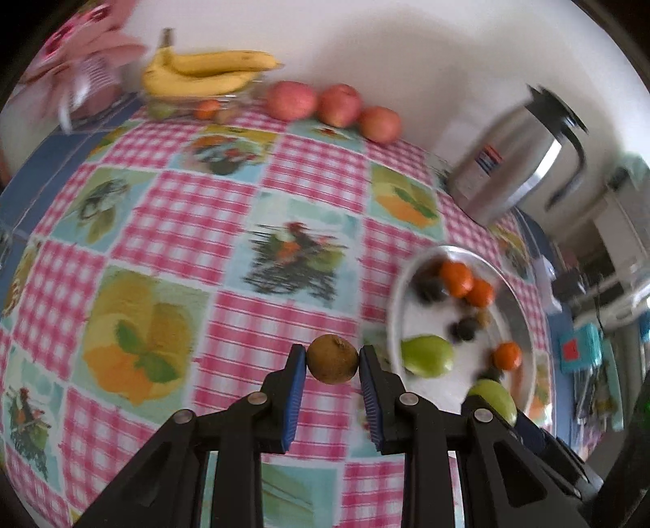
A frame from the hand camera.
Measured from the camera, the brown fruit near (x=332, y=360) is 114 millimetres away.
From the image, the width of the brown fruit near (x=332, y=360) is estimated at 26 millimetres.
